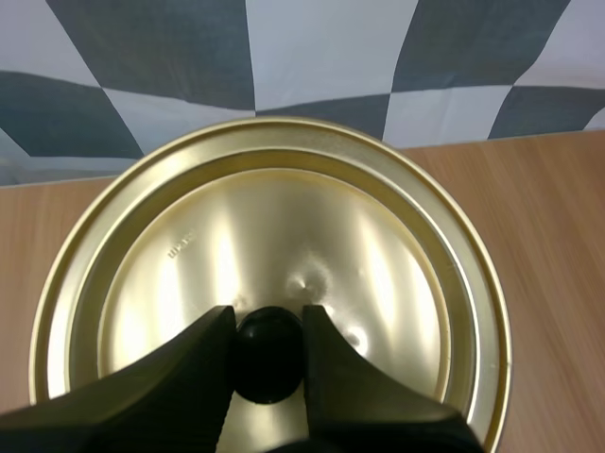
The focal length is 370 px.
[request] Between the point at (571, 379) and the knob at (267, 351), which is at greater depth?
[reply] The point at (571, 379).
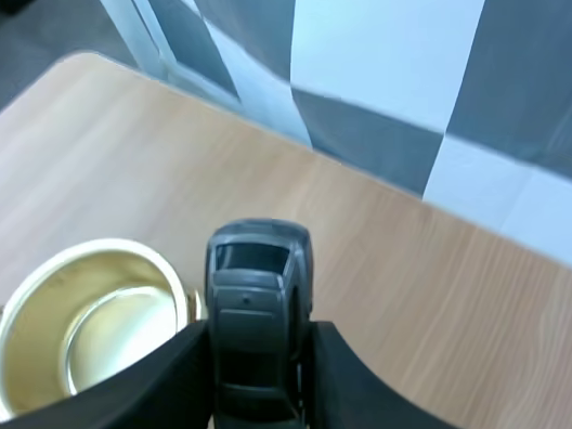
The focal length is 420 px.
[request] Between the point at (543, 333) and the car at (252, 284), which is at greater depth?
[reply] The point at (543, 333).
